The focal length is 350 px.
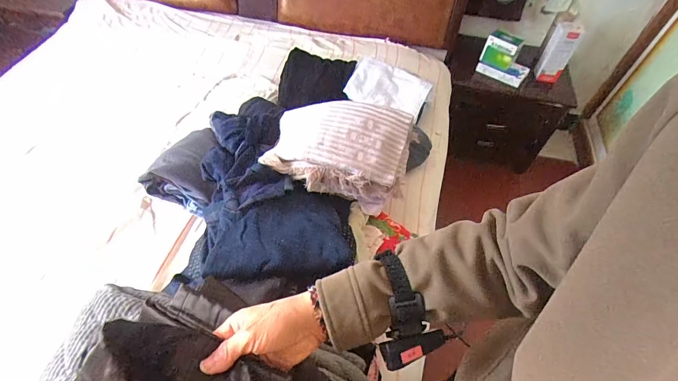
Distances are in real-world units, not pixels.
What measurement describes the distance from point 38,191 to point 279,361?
41.72 inches

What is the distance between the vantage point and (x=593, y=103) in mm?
1608

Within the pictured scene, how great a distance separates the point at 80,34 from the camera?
1630mm

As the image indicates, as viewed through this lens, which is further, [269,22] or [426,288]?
[269,22]

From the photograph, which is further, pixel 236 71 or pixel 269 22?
pixel 269 22

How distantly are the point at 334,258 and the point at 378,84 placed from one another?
2.340 ft

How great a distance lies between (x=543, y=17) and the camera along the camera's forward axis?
5.143ft

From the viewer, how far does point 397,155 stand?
87.0cm

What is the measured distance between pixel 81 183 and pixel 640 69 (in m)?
2.082

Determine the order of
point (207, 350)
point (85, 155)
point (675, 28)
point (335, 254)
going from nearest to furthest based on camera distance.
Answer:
point (207, 350) < point (335, 254) < point (85, 155) < point (675, 28)

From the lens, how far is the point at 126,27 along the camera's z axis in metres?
1.599

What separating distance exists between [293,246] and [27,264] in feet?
2.616

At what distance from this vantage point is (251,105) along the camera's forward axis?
1.083 meters

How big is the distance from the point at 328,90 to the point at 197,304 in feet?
3.347

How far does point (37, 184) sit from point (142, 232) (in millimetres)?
397

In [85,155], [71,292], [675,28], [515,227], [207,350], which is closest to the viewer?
[515,227]

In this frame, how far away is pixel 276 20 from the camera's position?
1.615m

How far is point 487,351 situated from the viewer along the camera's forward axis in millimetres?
420

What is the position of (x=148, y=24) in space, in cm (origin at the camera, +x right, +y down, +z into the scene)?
(-87.2, -75.8, 158.0)

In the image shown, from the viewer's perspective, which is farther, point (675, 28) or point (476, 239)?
point (675, 28)

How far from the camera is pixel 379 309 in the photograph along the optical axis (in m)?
0.359

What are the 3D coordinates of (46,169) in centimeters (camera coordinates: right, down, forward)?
(-91.9, -6.7, 108.5)

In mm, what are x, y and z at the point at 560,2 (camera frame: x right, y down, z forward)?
(993, -841, 1548)
